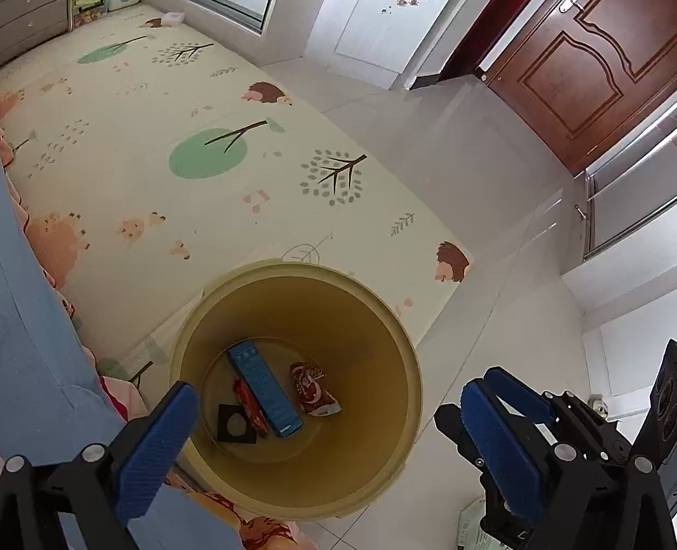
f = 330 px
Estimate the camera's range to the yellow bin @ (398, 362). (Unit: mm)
~390 millimetres
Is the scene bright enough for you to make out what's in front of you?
Yes, the room is lit well enough to see the objects clearly.
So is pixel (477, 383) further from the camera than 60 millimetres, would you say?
yes
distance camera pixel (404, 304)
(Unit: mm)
~744 millimetres
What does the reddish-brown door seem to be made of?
Wood, or a wood-look material
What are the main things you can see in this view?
Yellow bin with small items, patterned mat, tiled floor, doors, gripper fingers
